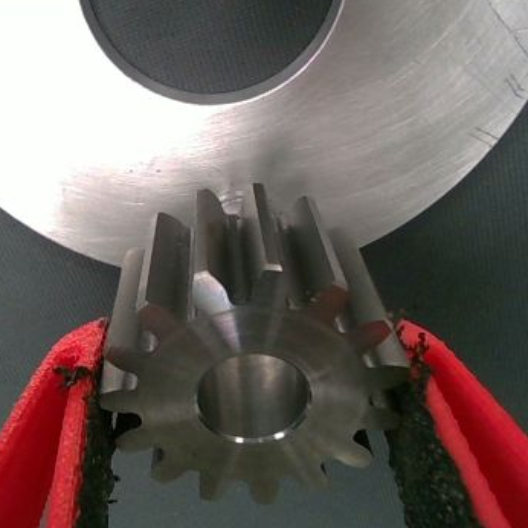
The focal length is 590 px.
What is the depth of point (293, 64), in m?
0.118
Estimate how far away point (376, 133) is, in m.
0.120
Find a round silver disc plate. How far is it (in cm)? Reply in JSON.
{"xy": [435, 45], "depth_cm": 11.1}
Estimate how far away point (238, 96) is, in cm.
12.0
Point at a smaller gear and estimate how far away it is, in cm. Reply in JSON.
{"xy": [252, 368], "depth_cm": 8.3}
